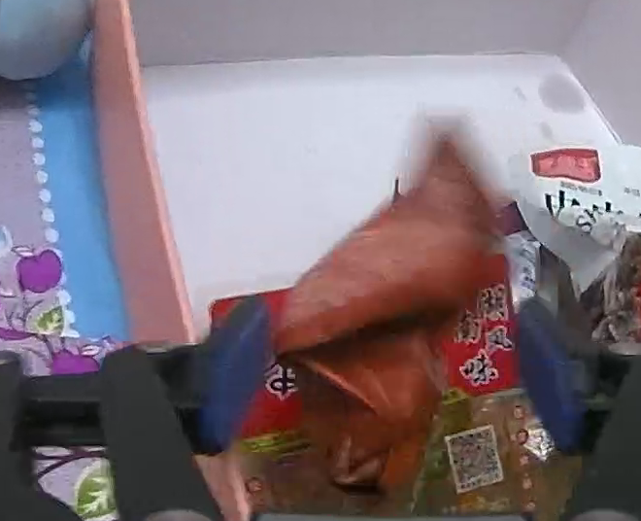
How far into the scene is the surface at (630, 392), counting from the camera?
a: 5.2cm b: 14.8cm c: 24.9cm d: 8.8cm
Answer:
d
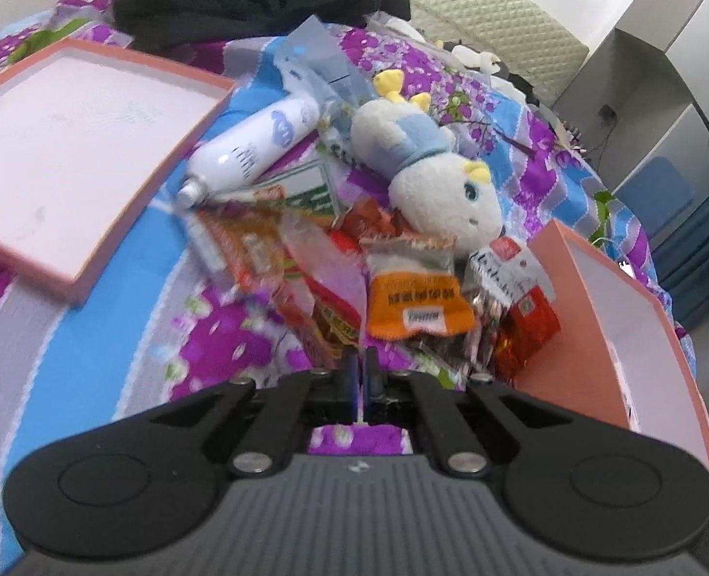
How far into the scene is the surface at (70, 123), counting from the camera?
a: 17.2cm b: 27.7cm c: 10.7cm d: 44.7cm
Answer:
b
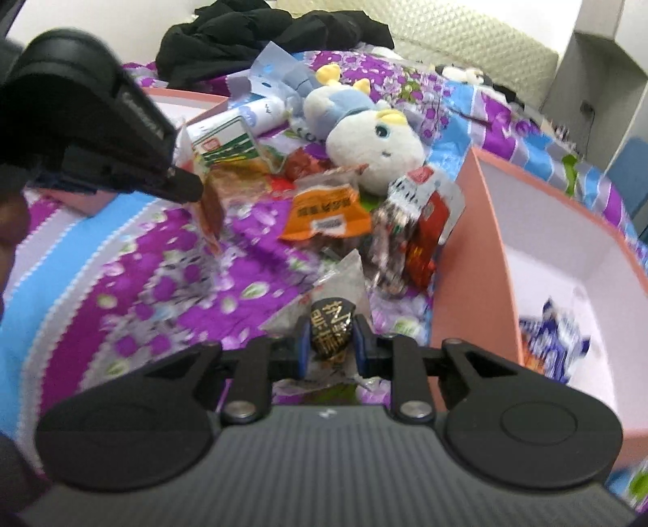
How far into the scene is the surface at (327, 394), counting from the camera?
a: 13.7cm b: 19.9cm c: 28.8cm d: 41.7cm
Answer:
b
